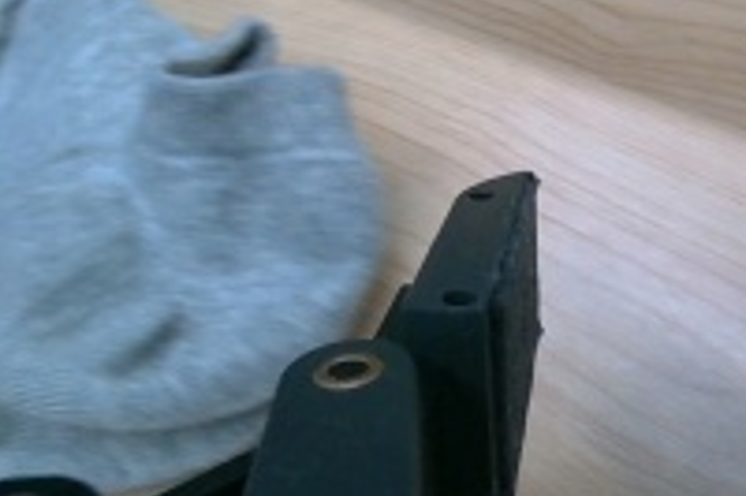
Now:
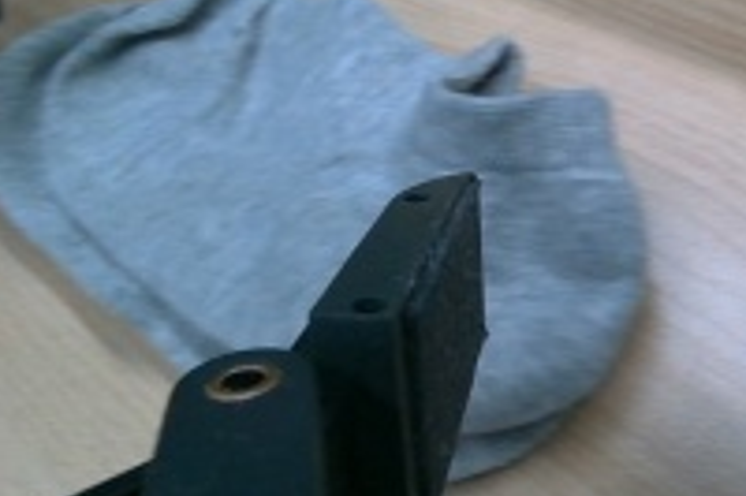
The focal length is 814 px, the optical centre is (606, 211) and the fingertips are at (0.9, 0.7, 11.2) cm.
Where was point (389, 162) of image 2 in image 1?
[123, 152]
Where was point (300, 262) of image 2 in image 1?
[0, 260]
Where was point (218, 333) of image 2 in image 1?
out of view
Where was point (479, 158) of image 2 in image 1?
[202, 142]
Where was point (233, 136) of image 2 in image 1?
out of view
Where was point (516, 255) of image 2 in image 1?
[252, 242]
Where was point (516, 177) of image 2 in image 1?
[246, 160]
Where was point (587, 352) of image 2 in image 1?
[305, 335]
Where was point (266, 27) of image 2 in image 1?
[20, 18]
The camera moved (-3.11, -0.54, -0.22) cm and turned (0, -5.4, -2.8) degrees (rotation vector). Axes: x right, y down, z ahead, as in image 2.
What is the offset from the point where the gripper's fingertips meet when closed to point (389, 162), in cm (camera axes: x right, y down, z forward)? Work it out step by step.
Match in image 1: (123, 152)
Lens distortion: small
Without the rotation = (123, 152) rotated by (0, 5.4, 2.8) degrees = (225, 134)
Parallax in x = 225 - 389 = -164 px
Pixels from centre = 225 - 606 = -381 px
Depth = (focal length * move right - pixels from centre * move ahead) / parallax = (814 * (-3.11) - (-381) * (-0.22)) / (-164) = (-2531.54 - 83.82) / (-164) = -2615.36 / (-164) = 15.9 cm
Right of the camera = (x - centre x) * depth / focal length = (389 - 606) * 15.9 / 814 = -4.2 cm
Down from the camera = (y - centre y) * depth / focal length = (162 - 211) * 15.9 / 814 = -1.0 cm
Offset = (right, down, depth) - fingertips = (-4.2, -1.0, 15.9) - (0.9, 0.7, 11.2) = (-5.1, -1.7, 4.7) cm
Would the fingertips close on that exact spot? no
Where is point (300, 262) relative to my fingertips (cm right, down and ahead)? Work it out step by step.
Match in image 1: (0, 260)
Lens distortion: small
Without the rotation = (0, 260) rotated by (0, 5.4, 2.8) degrees = (110, 231)
Parallax in x = 110 - 300 = -190 px
Pixels from centre = 110 - 606 = -496 px
Depth = (focal length * move right - pixels from centre * move ahead) / parallax = (814 * (-3.11) - (-496) * (-0.22)) / (-190) = (-2531.54 - 109.12) / (-190) = -2640.66 / (-190) = 13.9 cm
Right of the camera = (x - centre x) * depth / focal length = (300 - 606) * 13.9 / 814 = -5.2 cm
Down from the camera = (y - centre y) * depth / focal length = (262 - 211) * 13.9 / 814 = 0.9 cm
Offset = (right, down, depth) - fingertips = (-5.2, 0.9, 13.9) - (0.9, 0.7, 11.2) = (-6.1, 0.2, 2.7) cm
Would the fingertips close on that exact spot? no
